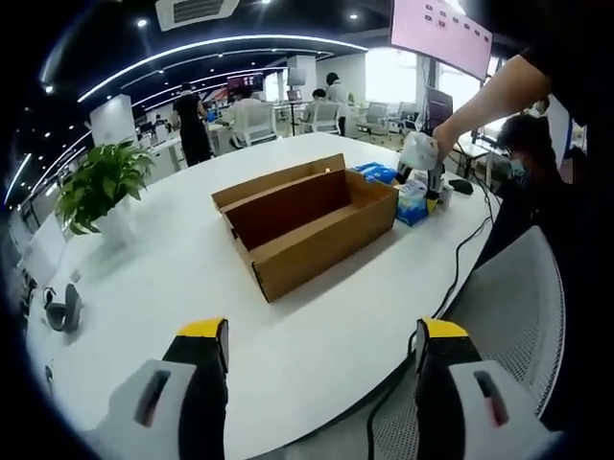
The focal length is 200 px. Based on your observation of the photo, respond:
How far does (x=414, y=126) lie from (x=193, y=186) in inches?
168.97

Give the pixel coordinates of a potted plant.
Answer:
[98, 188]

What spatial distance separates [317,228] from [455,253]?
29.9 centimetres

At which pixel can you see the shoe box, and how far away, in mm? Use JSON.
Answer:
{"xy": [305, 222], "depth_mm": 438}

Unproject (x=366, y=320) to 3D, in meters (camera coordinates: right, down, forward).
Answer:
(0.066, 0.123, 0.261)

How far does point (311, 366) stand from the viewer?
21.3 centimetres

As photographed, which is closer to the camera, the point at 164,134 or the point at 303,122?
the point at 303,122

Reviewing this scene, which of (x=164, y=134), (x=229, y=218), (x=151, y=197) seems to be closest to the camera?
(x=229, y=218)

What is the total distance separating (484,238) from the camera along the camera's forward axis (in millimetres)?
375

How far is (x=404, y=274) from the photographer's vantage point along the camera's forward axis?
319 mm

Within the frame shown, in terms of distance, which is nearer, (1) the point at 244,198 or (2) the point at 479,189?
(1) the point at 244,198

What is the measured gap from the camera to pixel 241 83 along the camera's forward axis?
8.151 feet

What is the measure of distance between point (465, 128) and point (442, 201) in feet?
0.734

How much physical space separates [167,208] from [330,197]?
0.563 meters

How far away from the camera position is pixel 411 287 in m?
0.297

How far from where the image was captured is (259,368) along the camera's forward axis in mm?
208

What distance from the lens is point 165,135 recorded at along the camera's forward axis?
3.495 metres

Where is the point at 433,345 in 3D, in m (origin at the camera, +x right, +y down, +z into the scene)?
(0.054, 0.053, 0.074)

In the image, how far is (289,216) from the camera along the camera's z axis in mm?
412
